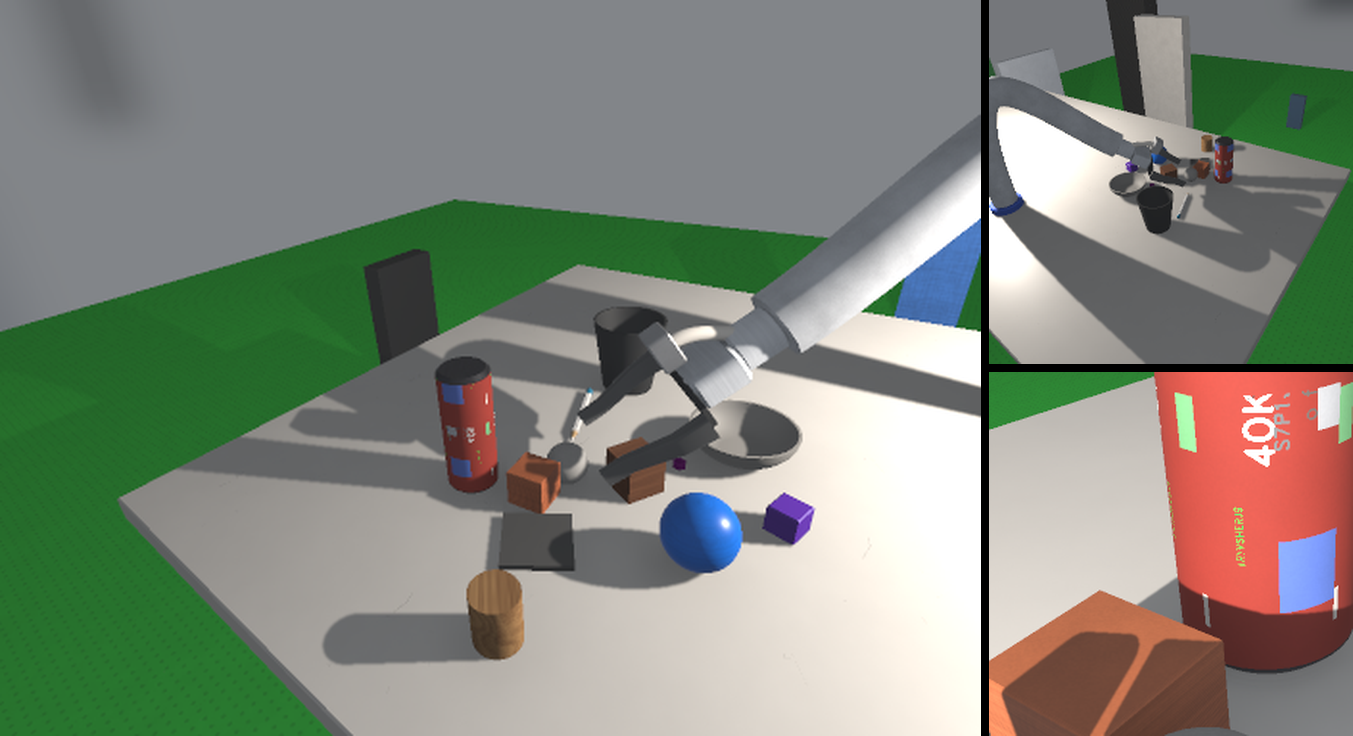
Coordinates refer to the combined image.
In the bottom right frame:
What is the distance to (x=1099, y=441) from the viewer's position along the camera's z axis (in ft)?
1.23

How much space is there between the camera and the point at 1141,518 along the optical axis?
29.2 cm

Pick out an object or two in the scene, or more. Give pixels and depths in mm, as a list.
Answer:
- can (1263, 419): 156 mm
- cube (1095, 700): 138 mm

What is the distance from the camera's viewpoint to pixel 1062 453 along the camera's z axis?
366 millimetres

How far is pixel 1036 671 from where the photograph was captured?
0.486ft

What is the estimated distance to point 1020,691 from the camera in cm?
14.3

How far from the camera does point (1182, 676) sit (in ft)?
0.47

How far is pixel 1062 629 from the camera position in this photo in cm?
16.0
